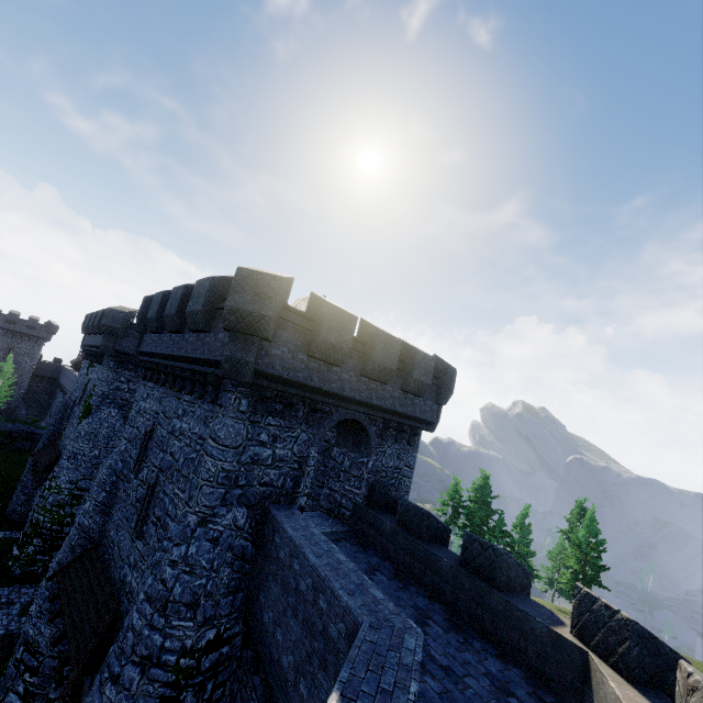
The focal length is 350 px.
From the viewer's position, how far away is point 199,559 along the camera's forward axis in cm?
913

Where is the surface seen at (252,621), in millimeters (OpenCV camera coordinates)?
(-2634, 7144, 9312)

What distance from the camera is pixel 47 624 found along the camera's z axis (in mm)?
13586

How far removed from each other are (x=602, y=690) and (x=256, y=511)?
865 centimetres

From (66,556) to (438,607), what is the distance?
49.5 ft

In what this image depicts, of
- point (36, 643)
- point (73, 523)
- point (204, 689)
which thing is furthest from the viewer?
point (73, 523)

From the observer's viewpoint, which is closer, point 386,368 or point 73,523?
point 386,368

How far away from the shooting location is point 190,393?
12094mm

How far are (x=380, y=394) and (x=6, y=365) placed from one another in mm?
64869

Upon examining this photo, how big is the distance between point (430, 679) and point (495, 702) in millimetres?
1169

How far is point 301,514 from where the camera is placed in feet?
35.3

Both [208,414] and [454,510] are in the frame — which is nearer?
[208,414]

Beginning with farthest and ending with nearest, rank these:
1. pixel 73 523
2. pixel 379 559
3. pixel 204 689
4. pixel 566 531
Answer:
pixel 566 531 > pixel 73 523 > pixel 379 559 > pixel 204 689

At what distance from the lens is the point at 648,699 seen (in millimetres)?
5578

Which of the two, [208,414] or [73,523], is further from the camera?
[73,523]

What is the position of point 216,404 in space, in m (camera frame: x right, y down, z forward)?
(-4.07, 1.61, 10.63)

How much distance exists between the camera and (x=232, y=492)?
10.2 metres

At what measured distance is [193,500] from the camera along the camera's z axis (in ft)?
32.4

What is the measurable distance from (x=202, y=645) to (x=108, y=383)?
69.8 feet

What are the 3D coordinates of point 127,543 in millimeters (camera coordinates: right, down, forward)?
(-7780, 6672, 12234)

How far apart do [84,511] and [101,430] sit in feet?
34.1

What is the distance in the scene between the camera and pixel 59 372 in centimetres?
6359

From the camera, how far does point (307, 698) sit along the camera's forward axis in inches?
257
